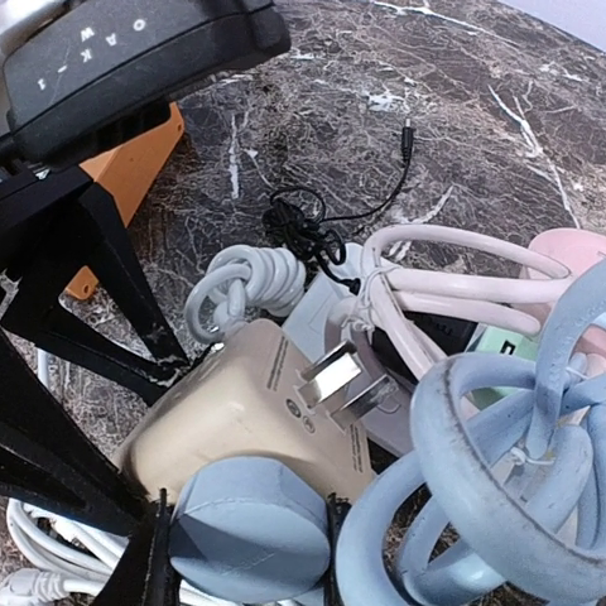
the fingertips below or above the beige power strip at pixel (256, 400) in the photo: below
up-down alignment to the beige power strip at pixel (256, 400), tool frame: up 2.7 cm
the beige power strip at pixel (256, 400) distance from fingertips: 3.0 cm
